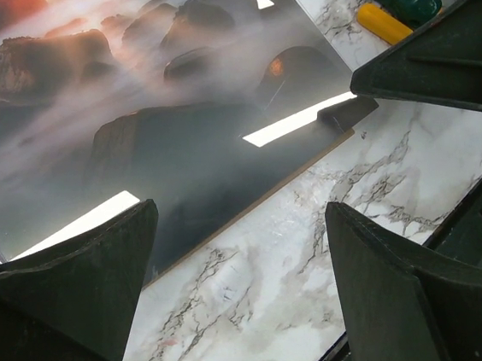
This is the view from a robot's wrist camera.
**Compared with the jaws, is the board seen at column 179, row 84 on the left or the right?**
left

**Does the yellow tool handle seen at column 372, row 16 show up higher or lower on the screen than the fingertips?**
higher

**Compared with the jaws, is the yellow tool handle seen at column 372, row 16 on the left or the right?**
right

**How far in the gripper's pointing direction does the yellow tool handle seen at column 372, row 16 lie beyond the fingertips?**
204 mm

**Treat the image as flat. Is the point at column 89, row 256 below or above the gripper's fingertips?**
below

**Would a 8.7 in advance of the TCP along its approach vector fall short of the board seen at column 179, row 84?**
no

